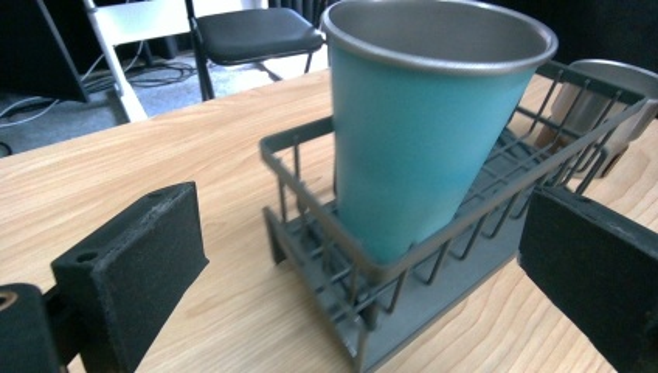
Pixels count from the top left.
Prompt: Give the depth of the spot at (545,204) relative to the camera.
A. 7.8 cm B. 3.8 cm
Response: A

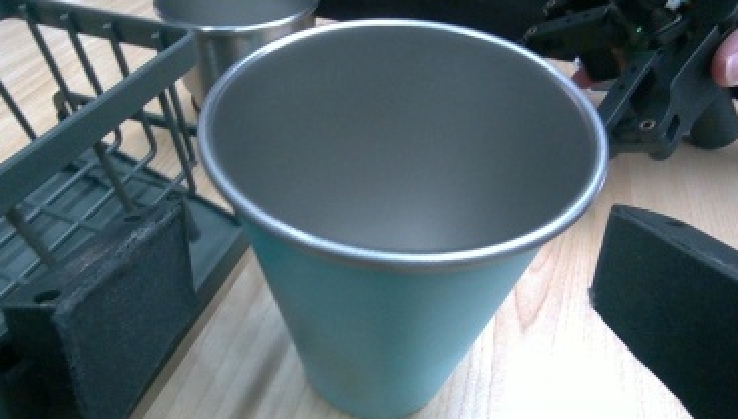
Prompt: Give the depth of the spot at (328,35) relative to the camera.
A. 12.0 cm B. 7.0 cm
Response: A

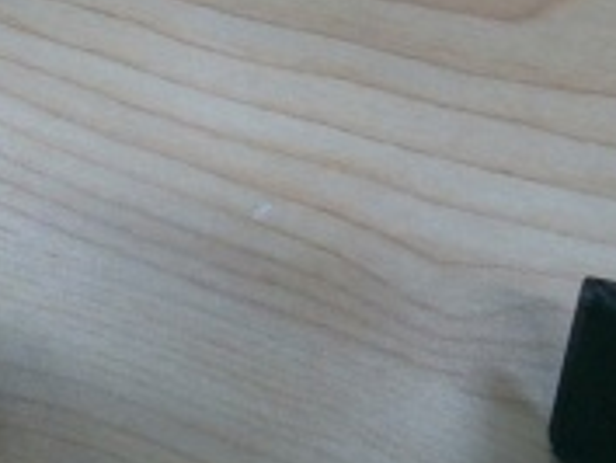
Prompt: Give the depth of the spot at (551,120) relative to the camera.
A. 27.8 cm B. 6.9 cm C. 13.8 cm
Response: C

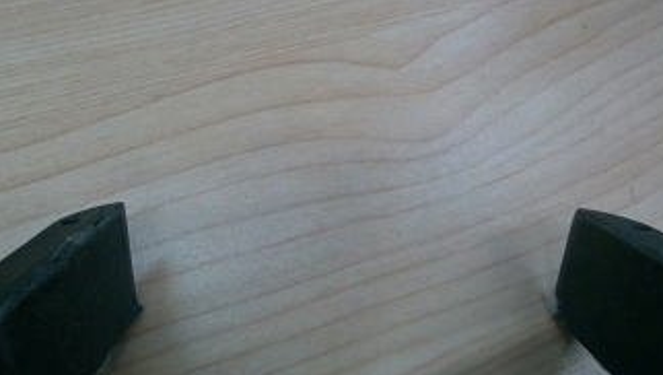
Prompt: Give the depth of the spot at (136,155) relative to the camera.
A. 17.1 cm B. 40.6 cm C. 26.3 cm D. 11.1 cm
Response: D

